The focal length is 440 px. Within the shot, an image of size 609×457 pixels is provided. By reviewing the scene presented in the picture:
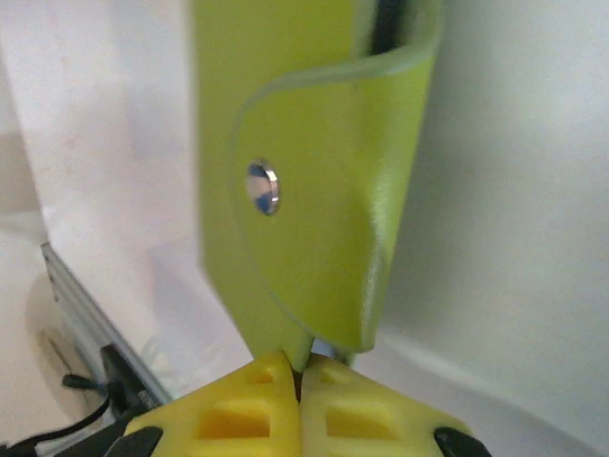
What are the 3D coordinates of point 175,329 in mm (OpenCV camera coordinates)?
(-69, 54, 235)

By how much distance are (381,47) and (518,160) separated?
0.030 meters

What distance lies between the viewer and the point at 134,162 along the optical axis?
21.4 cm

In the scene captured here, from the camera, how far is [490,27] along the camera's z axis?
0.237ft

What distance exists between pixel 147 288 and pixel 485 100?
0.223m

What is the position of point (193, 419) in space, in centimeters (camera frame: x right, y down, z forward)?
(-1.7, 2.9, 6.7)

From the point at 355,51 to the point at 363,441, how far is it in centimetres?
5.7

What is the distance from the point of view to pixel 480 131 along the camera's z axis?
0.079m

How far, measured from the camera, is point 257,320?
0.114m

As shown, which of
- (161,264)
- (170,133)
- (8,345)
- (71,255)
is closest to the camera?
(170,133)

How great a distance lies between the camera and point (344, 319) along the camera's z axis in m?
0.076

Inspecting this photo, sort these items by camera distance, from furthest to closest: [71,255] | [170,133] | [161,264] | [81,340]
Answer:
[81,340] > [71,255] > [161,264] > [170,133]

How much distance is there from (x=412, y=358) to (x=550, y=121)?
0.205ft

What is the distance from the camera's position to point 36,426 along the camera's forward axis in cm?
56.9

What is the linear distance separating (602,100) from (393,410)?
56mm

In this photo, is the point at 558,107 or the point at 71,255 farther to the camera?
the point at 71,255

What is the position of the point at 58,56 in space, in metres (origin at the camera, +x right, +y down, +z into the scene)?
(-0.151, -0.106, 0.263)

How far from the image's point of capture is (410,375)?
11.0 cm

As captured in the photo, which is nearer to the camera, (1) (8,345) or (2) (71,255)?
(2) (71,255)

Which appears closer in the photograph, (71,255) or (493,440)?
(493,440)

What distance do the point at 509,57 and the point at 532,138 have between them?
1.4 cm

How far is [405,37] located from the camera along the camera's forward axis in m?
0.069

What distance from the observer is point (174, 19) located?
146 mm
